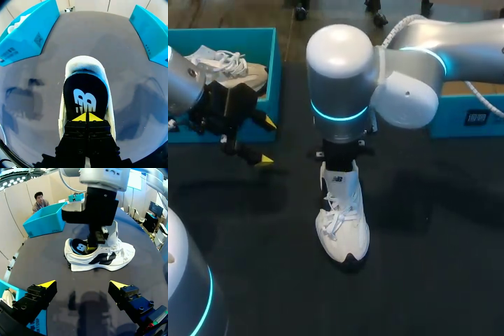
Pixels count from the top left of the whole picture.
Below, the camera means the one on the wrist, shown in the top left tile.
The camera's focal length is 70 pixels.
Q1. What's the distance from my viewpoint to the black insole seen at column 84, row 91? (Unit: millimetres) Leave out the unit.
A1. 85

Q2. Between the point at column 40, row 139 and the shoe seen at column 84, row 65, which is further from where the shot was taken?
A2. point at column 40, row 139

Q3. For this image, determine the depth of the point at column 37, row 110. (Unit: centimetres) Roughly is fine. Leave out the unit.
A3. 18

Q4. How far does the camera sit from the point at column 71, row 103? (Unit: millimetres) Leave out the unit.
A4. 95

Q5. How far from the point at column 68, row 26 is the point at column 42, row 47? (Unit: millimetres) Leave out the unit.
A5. 139

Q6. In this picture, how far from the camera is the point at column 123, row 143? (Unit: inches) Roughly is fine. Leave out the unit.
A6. 6

